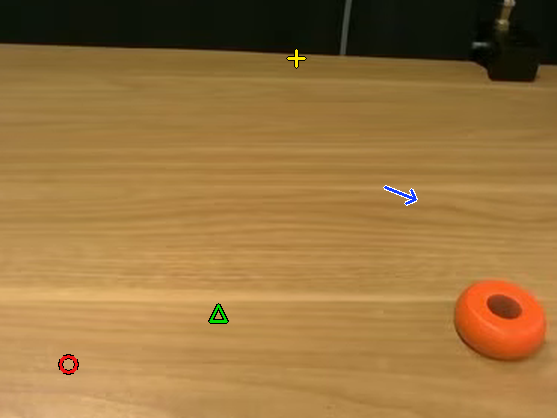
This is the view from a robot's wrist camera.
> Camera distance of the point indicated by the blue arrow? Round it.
Approximately 40cm
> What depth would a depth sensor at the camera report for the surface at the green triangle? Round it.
Approximately 30cm
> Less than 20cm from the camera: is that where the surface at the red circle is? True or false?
False
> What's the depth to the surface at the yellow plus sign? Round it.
Approximately 59cm
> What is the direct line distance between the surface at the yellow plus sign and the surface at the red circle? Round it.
Approximately 41cm
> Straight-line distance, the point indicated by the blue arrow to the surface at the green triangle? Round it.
Approximately 17cm
